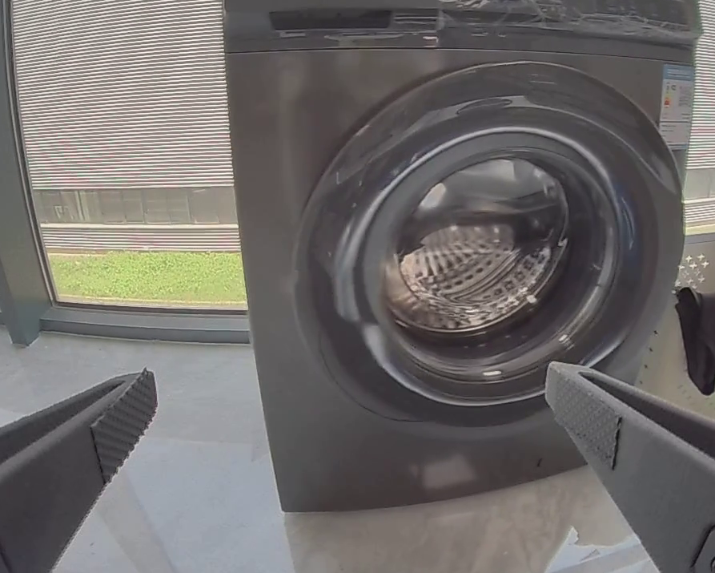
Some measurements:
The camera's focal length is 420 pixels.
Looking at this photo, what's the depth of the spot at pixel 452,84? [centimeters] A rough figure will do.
About 36 cm from the camera.
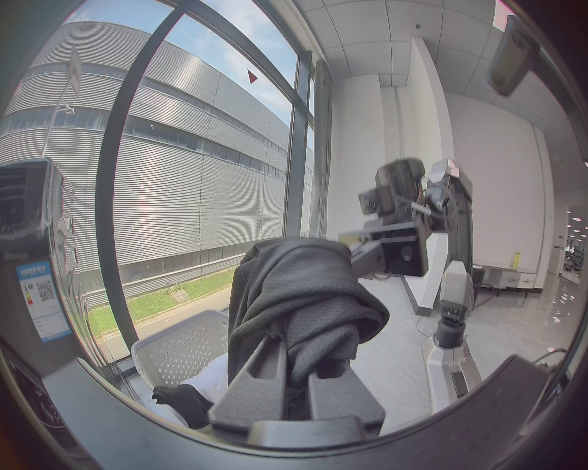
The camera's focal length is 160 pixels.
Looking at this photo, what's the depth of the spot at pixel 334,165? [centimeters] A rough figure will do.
About 199 cm from the camera.
